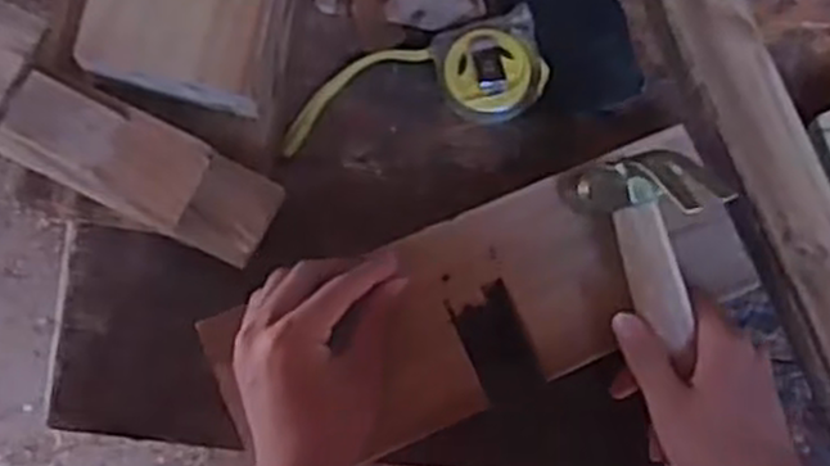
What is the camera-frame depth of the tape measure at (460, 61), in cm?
63.1
